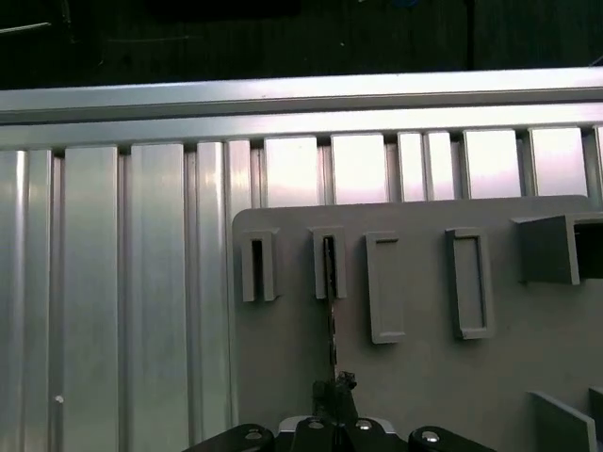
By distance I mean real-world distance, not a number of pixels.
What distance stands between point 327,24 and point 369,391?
3.629 feet

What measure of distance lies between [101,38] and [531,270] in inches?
49.17

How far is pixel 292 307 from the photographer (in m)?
0.21

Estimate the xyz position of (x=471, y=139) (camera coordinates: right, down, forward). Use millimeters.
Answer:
(102, -54, 222)

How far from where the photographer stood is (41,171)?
0.22 metres

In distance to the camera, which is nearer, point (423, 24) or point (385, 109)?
point (385, 109)

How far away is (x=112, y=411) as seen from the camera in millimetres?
208

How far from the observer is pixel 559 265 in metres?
0.18

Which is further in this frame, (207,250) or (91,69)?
(91,69)

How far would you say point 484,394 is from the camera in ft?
0.67

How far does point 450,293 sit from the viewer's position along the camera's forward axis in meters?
0.21

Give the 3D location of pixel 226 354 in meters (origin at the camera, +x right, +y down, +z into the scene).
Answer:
(-0.042, 0.070, 0.210)

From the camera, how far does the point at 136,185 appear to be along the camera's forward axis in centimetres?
21.7

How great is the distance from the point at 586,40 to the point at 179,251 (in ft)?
4.59

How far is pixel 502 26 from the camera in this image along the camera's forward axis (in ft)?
3.58

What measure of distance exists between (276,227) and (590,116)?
0.20m

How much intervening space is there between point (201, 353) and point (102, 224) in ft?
0.31

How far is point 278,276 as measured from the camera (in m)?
0.21

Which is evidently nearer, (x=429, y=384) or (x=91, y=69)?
(x=429, y=384)

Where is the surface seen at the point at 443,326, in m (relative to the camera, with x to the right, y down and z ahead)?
(0.079, 0.053, 0.207)

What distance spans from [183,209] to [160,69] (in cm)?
101.4
